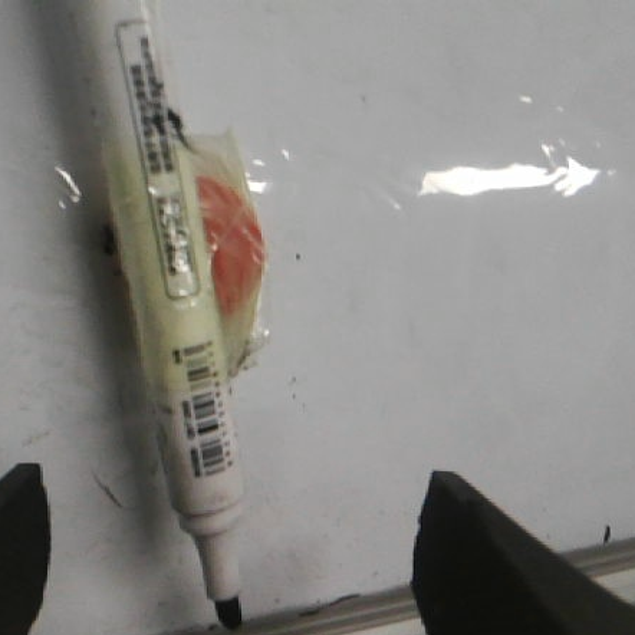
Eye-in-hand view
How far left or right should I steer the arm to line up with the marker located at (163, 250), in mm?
left by 12 mm

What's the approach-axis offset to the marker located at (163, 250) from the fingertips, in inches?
0.7 in

